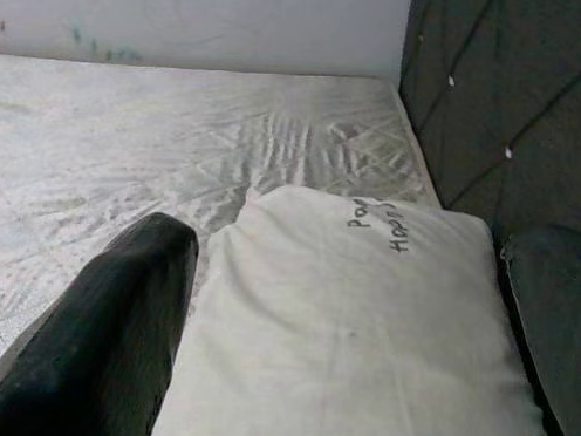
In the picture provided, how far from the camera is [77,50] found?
131.6 cm

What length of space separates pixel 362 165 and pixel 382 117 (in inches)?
8.37

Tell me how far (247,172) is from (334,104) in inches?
13.82

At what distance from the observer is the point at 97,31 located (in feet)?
4.201

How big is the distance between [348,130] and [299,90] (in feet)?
0.742

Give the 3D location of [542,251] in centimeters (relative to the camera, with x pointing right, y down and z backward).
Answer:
(4.8, 0.6, -8.8)

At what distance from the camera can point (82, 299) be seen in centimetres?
6.7

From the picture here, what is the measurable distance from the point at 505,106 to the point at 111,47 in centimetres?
108.8

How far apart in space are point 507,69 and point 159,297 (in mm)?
604

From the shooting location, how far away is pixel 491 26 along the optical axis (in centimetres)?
62.6

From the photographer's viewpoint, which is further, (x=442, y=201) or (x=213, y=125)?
(x=213, y=125)

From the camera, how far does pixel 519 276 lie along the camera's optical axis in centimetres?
9.9

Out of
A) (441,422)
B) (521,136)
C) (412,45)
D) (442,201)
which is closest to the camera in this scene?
(441,422)

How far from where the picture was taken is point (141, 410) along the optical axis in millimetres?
75

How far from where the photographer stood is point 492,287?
470 mm

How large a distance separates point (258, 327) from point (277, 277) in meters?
0.065

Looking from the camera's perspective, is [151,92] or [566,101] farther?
[151,92]

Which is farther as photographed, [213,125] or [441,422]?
[213,125]

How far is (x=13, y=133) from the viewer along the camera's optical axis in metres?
0.977

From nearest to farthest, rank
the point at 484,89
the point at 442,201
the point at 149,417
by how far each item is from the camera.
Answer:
the point at 149,417 < the point at 484,89 < the point at 442,201

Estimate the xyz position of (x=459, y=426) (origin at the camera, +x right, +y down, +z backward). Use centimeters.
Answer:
(11.6, 14.2, -31.8)

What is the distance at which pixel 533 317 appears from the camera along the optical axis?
9.2cm

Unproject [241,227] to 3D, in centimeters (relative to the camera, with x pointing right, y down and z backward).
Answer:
(-5.5, 1.2, -54.9)
